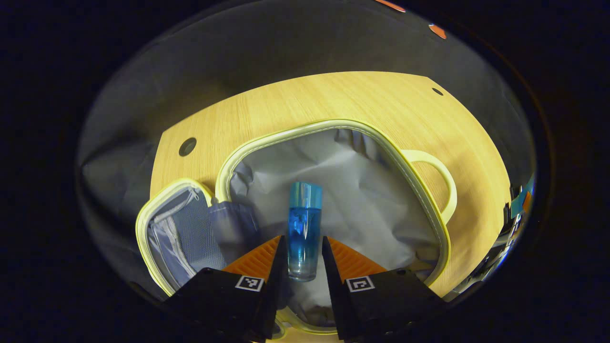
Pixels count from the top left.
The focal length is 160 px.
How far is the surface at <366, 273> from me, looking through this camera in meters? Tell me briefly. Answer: Maybe 0.073 m.
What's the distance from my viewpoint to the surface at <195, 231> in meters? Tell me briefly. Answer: Roughly 0.175 m from the viewpoint.
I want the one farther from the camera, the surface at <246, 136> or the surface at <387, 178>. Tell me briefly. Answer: The surface at <246, 136> sits farther back.
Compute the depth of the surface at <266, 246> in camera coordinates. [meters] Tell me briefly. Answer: It's about 0.120 m away.
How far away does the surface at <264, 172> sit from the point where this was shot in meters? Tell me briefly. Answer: Close to 0.217 m.
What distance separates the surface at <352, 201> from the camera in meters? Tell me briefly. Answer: Approximately 0.204 m.
